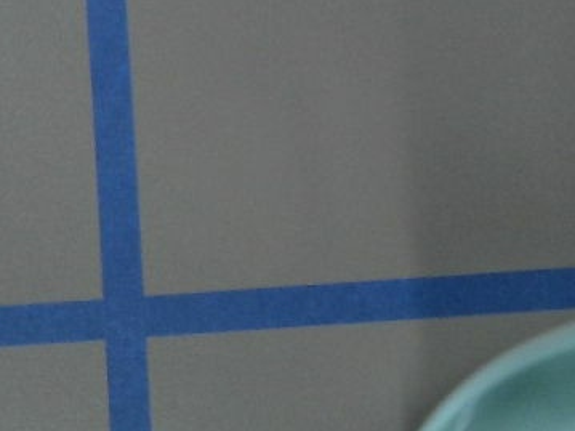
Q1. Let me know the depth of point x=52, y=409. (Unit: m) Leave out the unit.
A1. 0.186

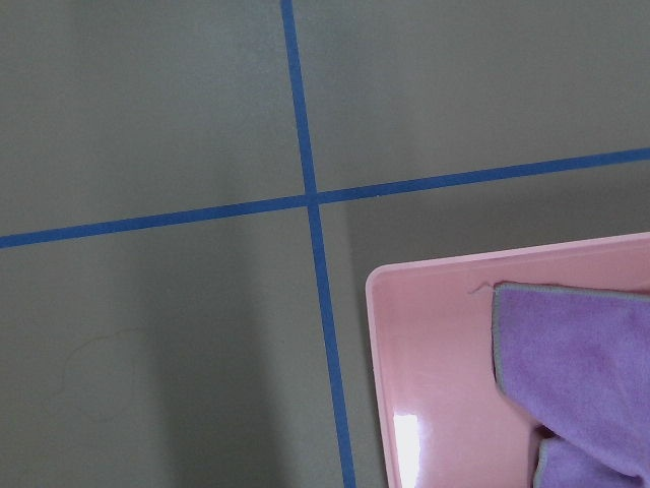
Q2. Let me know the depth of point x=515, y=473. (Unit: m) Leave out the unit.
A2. 0.389

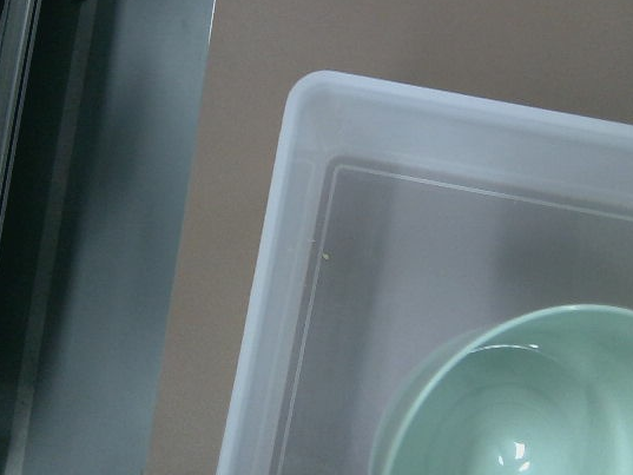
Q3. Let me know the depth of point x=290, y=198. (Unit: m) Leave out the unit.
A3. 0.217

